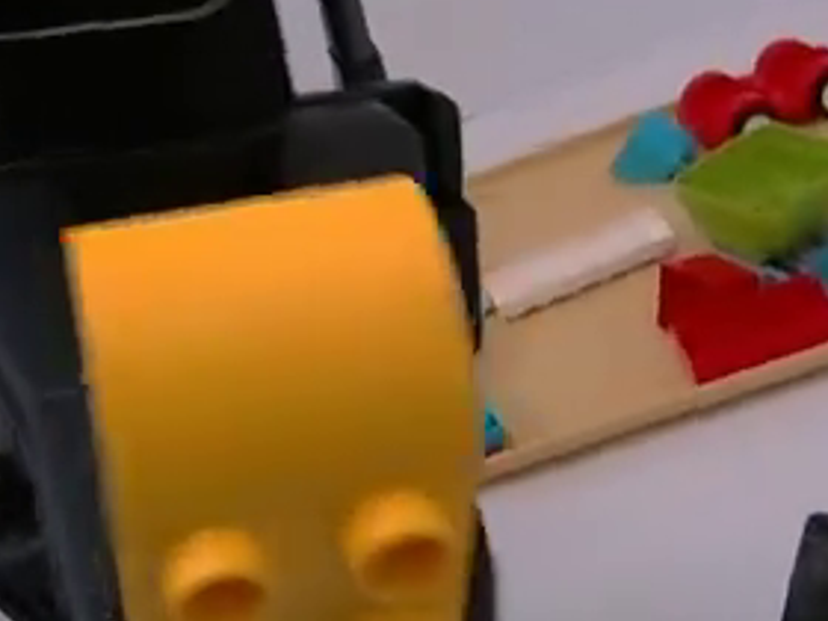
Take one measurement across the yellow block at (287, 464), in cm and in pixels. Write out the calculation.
Real size: about 3.1 cm
Endpoints: (105, 491), (476, 436)
Size in pixels = sqrt((476 - 105)^2 + (491 - 436)^2) = 375 px
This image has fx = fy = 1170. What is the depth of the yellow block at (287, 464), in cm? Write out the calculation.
Distance = focal length * real size / size in pixels = 1170 * 3.1 / 375 = 9.7 cm
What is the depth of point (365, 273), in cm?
9.6
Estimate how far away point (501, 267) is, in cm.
65.0
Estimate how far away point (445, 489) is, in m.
0.097
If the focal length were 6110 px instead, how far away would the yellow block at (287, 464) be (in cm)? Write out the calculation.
Distance = focal length * real size / size in pixels = 6110 * 3.1 / 375 = 50.5 cm
